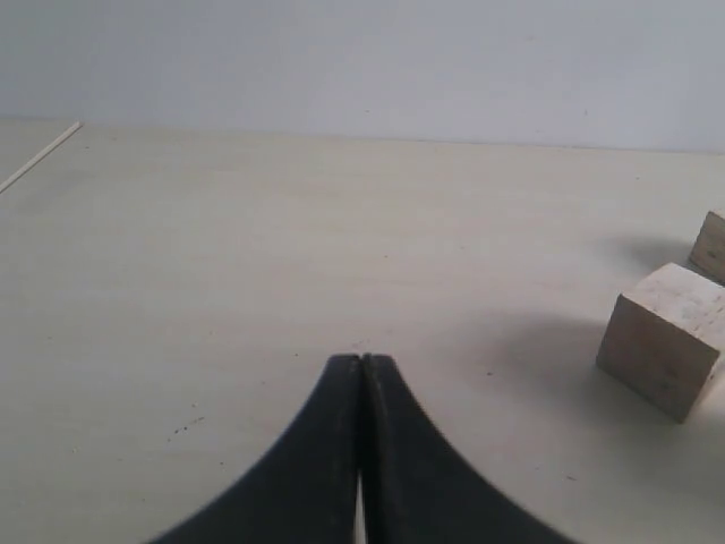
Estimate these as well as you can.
Relative to the camera, point (538,212) is deeper than point (515,332) by 0.138 meters.
In this image, the depth of point (70,487) is roughly 0.292 meters.
Of point (381,367) and point (582,502), the one sitting further away is point (582,502).
The nearer to the camera, of point (175,40) and point (119,415), is point (119,415).
